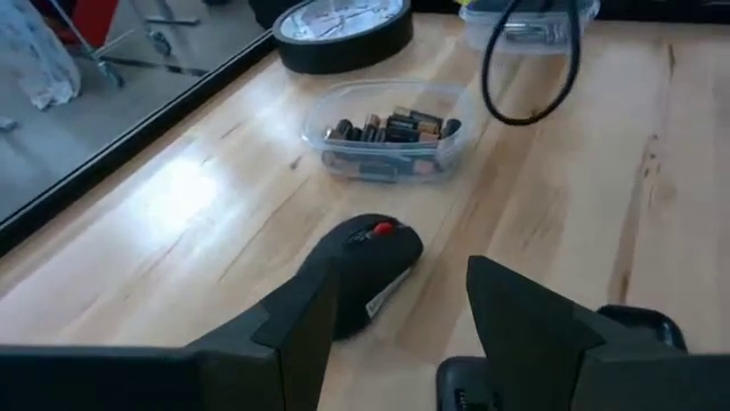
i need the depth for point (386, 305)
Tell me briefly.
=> From the lens, point (386, 305) is about 25.2 cm away.
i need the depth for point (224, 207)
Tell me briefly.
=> From the lens, point (224, 207) is about 34.8 cm away.
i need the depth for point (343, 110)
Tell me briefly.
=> From the lens, point (343, 110) is about 42.7 cm away.
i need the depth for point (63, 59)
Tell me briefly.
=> From the lens, point (63, 59) is about 266.6 cm away.
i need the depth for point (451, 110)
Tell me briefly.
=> From the lens, point (451, 110) is about 39.2 cm away.
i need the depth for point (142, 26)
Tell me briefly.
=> From the lens, point (142, 26) is about 312.2 cm away.
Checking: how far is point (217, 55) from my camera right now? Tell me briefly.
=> Point (217, 55) has a depth from the camera of 280.5 cm.
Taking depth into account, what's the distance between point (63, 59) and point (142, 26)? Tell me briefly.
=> The straight-line distance between point (63, 59) and point (142, 26) is 71.6 cm.
